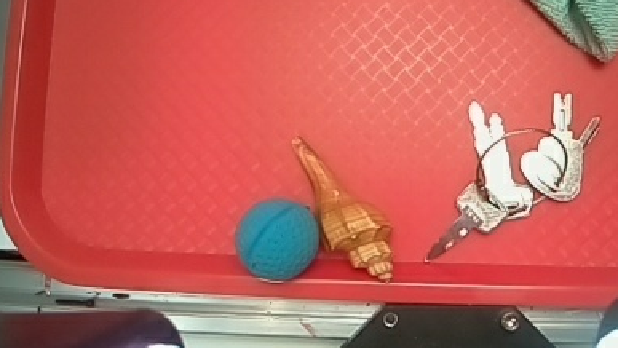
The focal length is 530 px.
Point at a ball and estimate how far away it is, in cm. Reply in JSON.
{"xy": [278, 232], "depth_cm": 26.1}
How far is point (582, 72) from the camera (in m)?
0.295
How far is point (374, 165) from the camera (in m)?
0.293
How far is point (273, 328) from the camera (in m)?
0.290
